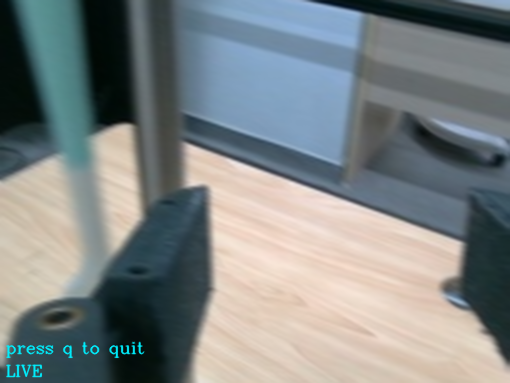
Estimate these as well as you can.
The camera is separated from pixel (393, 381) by 0.41 m.
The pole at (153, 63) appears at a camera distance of 0.17 m.
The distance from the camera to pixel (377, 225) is 0.60 m.
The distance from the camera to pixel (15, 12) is 1.60 m.
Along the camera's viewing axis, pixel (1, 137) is 1.77 m out.
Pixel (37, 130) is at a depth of 1.98 m.
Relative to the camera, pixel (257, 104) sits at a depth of 1.78 m.
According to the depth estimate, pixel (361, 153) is 1.77 m from the camera.
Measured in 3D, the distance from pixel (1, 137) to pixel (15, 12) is 0.42 m.
